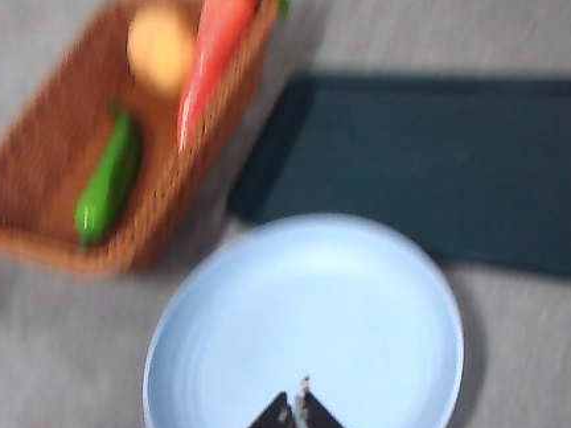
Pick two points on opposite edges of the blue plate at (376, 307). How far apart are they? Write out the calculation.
True size ~ 19.9 cm
Opposite edges: (146, 354), (463, 343)
Size in pixels = sqrt((463 - 146)**2 + (354 - 343)**2) = 317 px
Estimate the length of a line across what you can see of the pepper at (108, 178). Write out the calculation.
True size ~ 3.2 cm
Opposite edges: (93, 172), (132, 187)
Size in pixels = sqrt((132 - 93)**2 + (187 - 172)**2) = 42 px
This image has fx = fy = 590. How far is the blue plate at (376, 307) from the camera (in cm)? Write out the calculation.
Distance = focal length * true size / size in pixels = 590 * 19.9 / 317 = 37.0 cm
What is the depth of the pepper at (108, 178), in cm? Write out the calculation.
Distance = focal length * true size / size in pixels = 590 * 3.2 / 42 = 45.0 cm
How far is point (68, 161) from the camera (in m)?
0.511
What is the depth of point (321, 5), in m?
0.547
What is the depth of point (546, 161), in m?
0.390
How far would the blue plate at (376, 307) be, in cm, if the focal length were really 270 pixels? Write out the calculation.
Distance = focal length * true size / size in pixels = 270 * 19.9 / 317 = 16.9 cm
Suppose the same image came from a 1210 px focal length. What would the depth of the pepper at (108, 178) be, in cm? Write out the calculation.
Distance = focal length * true size / size in pixels = 1210 * 3.2 / 42 = 92.2 cm
